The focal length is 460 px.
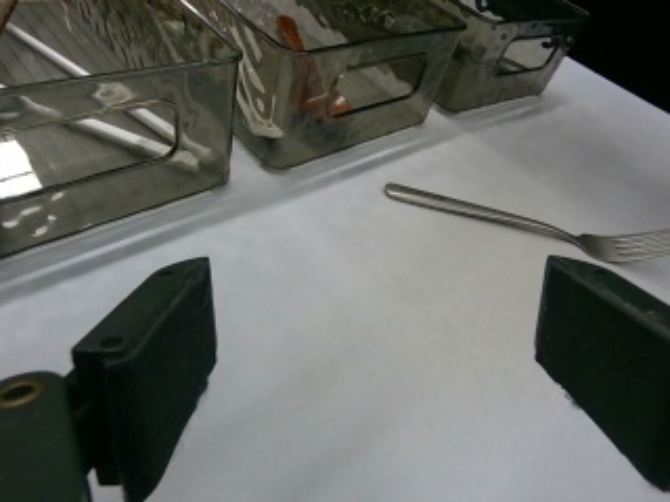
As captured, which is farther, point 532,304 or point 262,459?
point 532,304

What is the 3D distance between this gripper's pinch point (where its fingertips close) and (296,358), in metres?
0.095

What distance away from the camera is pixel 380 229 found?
0.263 meters

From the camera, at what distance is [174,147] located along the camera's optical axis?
0.216m

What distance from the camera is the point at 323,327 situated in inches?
8.26

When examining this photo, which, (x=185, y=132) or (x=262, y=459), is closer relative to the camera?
(x=262, y=459)

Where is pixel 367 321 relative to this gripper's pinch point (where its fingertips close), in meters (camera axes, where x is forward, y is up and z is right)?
(0.104, -0.026, 0.005)

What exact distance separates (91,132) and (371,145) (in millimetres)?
174

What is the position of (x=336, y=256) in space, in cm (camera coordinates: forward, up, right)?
(24.1, -0.3, 0.1)

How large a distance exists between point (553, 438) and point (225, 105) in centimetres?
21.3

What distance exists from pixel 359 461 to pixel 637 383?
0.402 ft

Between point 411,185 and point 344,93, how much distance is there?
0.088 m

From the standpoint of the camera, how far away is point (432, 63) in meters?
0.301

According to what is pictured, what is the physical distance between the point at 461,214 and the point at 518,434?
0.139 m

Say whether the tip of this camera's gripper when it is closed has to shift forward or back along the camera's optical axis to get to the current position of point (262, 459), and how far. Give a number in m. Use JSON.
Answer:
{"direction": "forward", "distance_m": 0.052}

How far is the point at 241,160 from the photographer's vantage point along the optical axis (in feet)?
0.908

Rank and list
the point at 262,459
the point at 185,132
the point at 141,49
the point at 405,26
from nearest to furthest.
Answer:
the point at 262,459 < the point at 185,132 < the point at 141,49 < the point at 405,26

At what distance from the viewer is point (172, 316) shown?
0.078 m

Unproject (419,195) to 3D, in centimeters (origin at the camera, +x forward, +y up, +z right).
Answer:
(28.8, 3.5, 5.4)

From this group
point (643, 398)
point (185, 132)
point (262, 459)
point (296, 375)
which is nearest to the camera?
point (643, 398)

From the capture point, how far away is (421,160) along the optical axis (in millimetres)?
320

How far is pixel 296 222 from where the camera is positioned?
0.827 feet

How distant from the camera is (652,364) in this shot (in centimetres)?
6.9

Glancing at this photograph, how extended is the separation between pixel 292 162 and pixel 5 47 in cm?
20.9

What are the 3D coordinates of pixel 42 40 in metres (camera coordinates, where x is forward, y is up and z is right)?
(0.314, 0.146, -0.202)

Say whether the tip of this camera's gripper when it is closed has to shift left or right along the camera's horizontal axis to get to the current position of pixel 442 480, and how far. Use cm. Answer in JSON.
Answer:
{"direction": "right", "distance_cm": 3.1}

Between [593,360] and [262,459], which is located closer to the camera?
[593,360]
